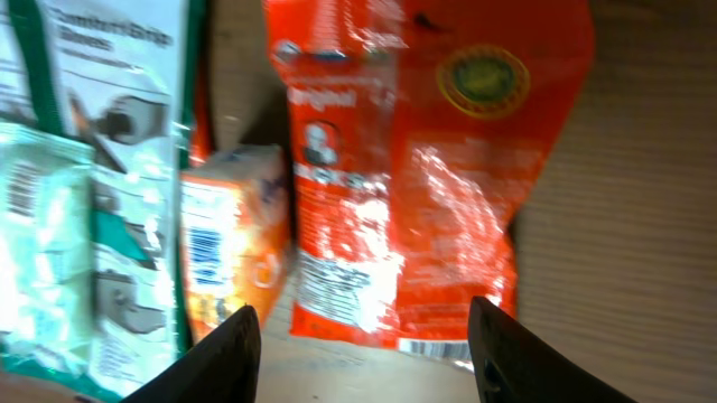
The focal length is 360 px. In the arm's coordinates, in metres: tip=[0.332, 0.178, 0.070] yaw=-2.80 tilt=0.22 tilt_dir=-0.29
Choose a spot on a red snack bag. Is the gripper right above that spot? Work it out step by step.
Red snack bag: pixel (478, 72)
Going straight down, the gripper lands at: (377, 256)
Gap right in the image ≈ 0.031 m
Gap up in the image ≈ 0.067 m
Image right, in the arm's axes = (cos(yaw), sin(yaw)) = (cos(-2.80), sin(-2.80)) = (-0.942, -0.335)
Image up, in the arm's axes = (-sin(yaw), cos(yaw)) = (0.335, -0.942)
Move = gap right × image right + gap up × image up = 0.031 × (-0.942, -0.335) + 0.067 × (0.335, -0.942) = (-0.007, -0.073) m
New position = tip + move = (0.332, 0.178) + (-0.007, -0.073) = (0.325, 0.105) m
Length of the move = √((-0.007)² + (-0.073)²) = 0.073 m
Lined up (within 0.02 m)? 0.073 ≥ 0.02, so no
